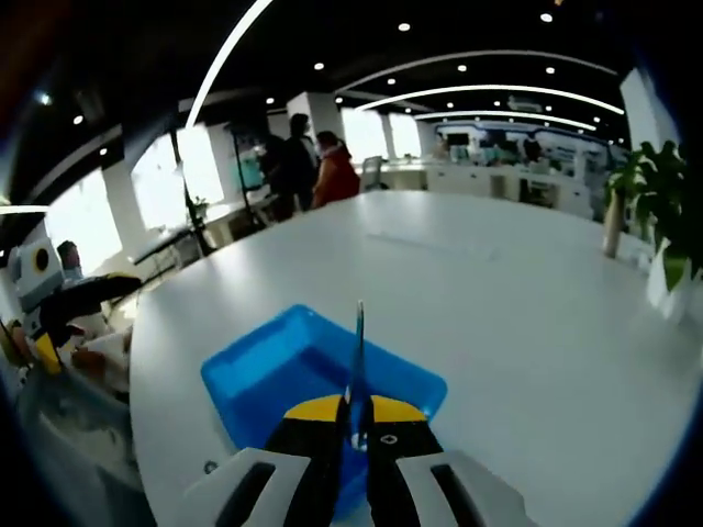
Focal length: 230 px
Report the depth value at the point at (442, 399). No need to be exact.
12 centimetres.

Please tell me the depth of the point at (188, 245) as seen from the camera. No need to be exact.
181 centimetres.

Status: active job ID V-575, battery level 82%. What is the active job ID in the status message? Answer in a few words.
V-575

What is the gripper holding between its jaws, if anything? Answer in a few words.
A thin, pointed metallic object

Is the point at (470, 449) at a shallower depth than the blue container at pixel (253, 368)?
Yes.

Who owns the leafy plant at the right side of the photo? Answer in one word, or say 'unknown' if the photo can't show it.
Unknown

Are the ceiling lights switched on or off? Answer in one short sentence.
The ceiling lights are switched on.

